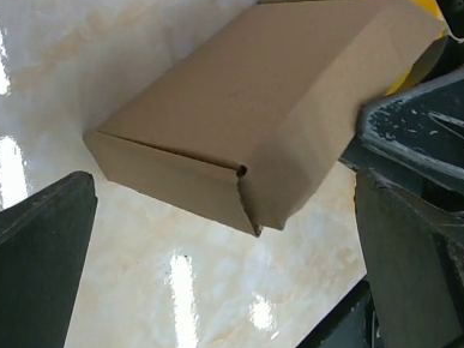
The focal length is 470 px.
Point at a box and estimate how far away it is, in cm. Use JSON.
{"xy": [235, 136], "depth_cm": 16.0}
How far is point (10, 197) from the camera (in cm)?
17.4
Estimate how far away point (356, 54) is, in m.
0.18
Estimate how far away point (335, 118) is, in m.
0.17
